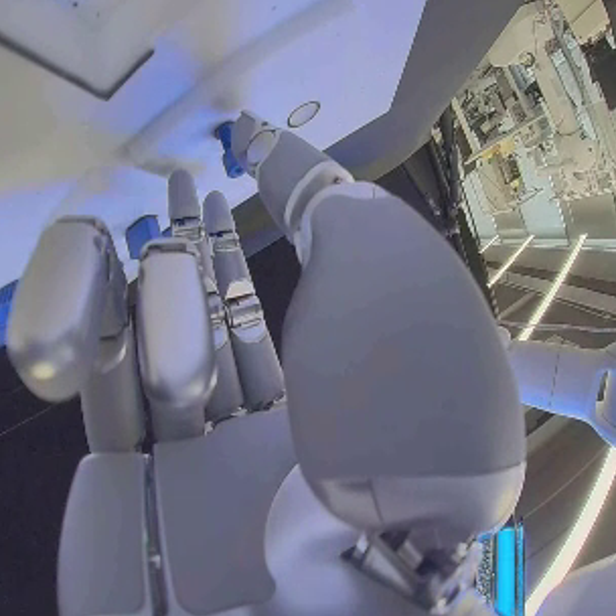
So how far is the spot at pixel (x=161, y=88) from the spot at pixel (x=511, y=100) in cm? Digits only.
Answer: 386.8
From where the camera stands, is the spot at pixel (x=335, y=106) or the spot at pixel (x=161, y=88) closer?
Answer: spot at pixel (x=161, y=88)
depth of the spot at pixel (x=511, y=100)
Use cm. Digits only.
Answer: 234.3
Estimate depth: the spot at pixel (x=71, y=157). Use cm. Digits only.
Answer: 7.5
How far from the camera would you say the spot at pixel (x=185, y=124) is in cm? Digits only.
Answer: 10.1
